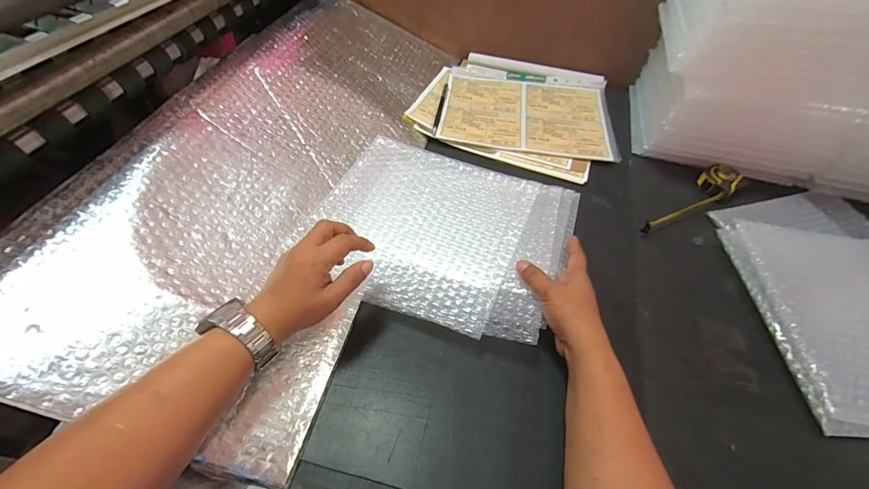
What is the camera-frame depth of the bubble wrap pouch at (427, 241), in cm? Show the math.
Edges: (317, 206), (557, 274)
Real size parallel to the image plane ≈ 31.3 cm
Apparent size = √((557 − 317)² + (274 − 206)²) = 249 px
Focal length ≈ 370 px
Distance from the camera = focal length × real size / apparent size = 370 × 31.3 / 249 = 46.5 cm
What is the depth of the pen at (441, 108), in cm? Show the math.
Edges: (447, 82), (434, 130)
Real size parallel to the image plane ≈ 9.2 cm
Apparent size = √((447 − 434)² + (130 − 82)²) = 50 px
Distance from the camera = focal length × real size / apparent size = 370 × 9.2 / 50 = 68.1 cm
